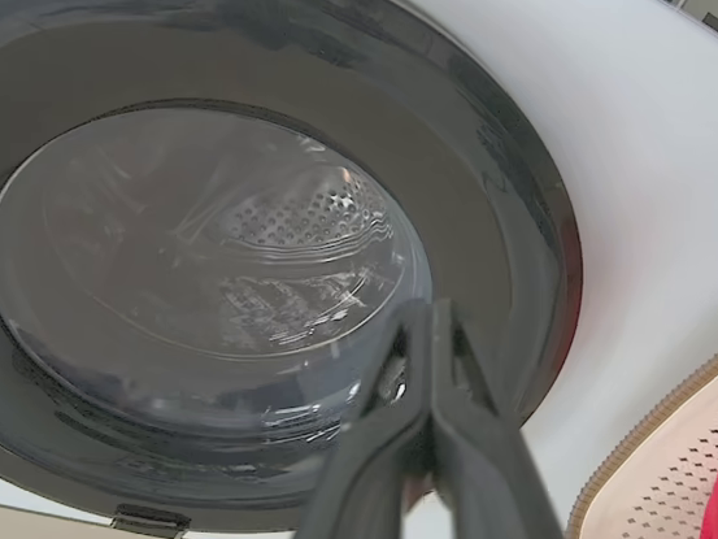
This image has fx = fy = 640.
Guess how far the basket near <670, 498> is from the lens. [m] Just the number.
0.429
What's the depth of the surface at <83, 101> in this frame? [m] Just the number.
0.329
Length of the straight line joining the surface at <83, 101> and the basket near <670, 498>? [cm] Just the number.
44.0
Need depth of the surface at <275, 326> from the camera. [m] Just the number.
0.496
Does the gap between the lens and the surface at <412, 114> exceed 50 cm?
no
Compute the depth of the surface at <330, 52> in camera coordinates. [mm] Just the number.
285
